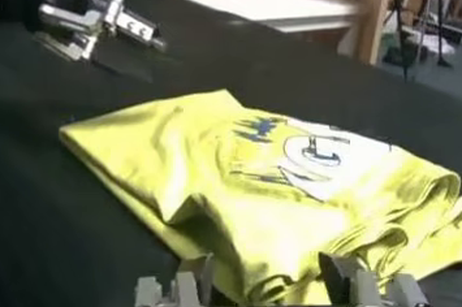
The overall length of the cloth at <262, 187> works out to 30.1 centimetres.
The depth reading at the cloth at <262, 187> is 29.4 centimetres.
